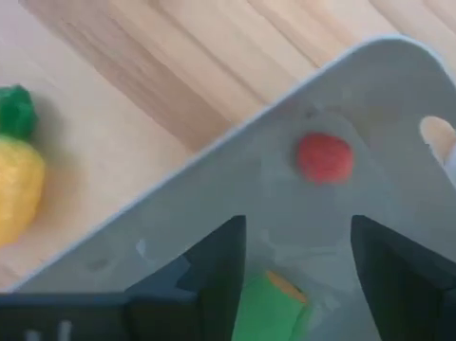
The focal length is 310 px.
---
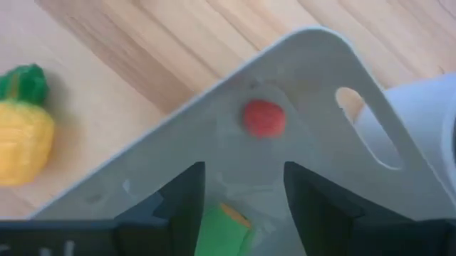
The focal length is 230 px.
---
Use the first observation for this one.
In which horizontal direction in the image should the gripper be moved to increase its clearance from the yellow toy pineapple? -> right
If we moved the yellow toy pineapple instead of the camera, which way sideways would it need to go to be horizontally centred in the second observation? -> right
